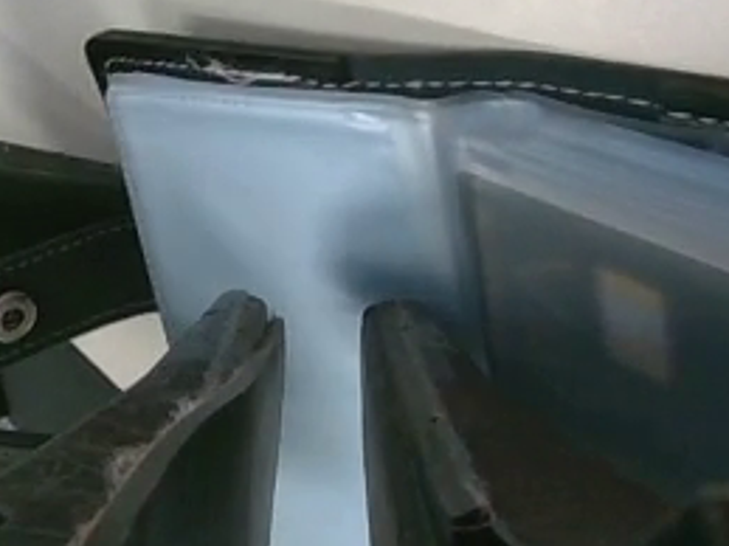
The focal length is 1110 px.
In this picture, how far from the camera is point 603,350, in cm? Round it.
~12 centimetres
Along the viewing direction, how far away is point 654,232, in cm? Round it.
~10 centimetres
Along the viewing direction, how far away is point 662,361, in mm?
~108 millimetres
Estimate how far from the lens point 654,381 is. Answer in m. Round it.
~0.11 metres
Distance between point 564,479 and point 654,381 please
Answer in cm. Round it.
~3 centimetres
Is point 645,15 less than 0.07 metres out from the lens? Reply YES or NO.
NO
